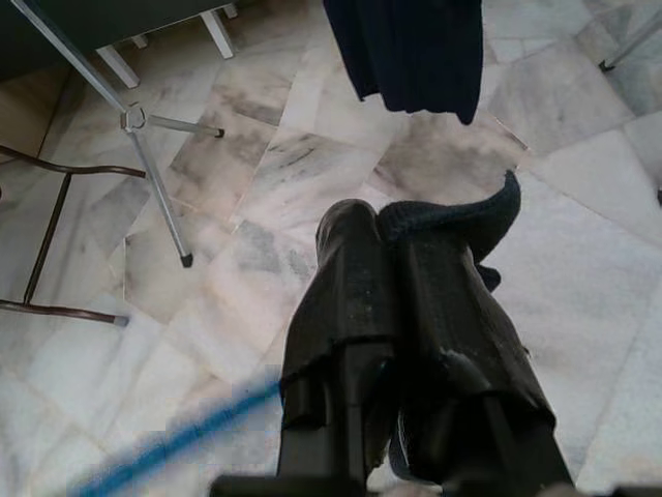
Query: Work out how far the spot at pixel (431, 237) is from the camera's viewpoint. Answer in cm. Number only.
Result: 7.1
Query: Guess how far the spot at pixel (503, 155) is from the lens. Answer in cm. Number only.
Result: 96.4
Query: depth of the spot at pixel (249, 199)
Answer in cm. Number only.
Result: 110.7
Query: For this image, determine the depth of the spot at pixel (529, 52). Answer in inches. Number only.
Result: 42.8
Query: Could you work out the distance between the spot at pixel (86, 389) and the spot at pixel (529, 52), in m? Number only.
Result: 1.372
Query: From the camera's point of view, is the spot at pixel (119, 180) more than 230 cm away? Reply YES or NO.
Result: NO.
